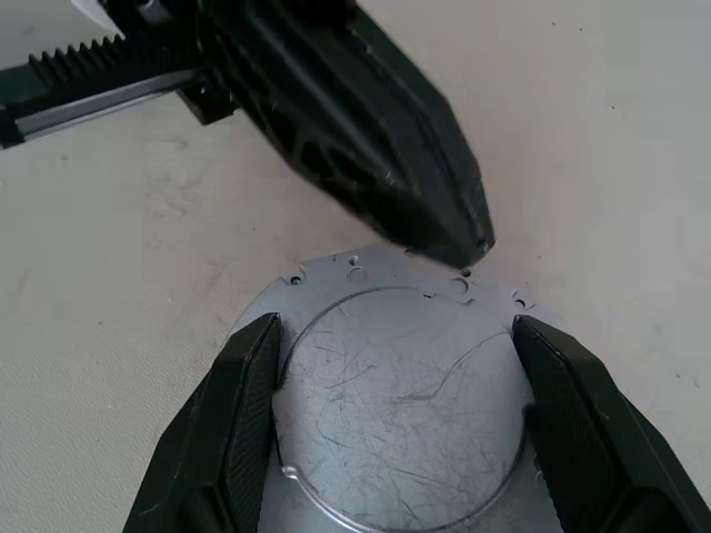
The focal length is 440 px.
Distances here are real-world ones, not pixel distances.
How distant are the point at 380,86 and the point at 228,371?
58 millimetres

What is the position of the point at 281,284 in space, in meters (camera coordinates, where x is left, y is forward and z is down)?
(0.018, 0.110, 0.005)

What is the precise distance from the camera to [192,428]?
2.70 inches

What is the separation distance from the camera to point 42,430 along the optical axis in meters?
0.109

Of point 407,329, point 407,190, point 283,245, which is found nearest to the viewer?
point 407,190

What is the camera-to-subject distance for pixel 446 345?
0.096 meters

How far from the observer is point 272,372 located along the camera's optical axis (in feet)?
0.303

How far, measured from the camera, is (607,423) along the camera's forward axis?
6.9cm

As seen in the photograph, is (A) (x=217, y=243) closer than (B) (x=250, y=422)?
No

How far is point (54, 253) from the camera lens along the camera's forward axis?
13.6cm

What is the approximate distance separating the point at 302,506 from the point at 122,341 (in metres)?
0.070

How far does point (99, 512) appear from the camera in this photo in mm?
99

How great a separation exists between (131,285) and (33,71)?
6.3cm

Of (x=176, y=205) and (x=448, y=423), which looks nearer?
(x=448, y=423)

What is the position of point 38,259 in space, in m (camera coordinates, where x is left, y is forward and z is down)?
(0.098, 0.135, -0.002)

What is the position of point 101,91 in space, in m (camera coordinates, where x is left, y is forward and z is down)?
(0.052, 0.090, -0.036)

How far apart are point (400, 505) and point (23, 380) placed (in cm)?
10.3

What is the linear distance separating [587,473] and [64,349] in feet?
0.419

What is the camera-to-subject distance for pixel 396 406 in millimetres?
89

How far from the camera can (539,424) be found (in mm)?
88

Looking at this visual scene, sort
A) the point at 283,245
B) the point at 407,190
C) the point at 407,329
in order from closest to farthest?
the point at 407,190, the point at 407,329, the point at 283,245

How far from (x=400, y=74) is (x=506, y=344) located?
6.1cm

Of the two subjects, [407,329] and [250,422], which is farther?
[407,329]
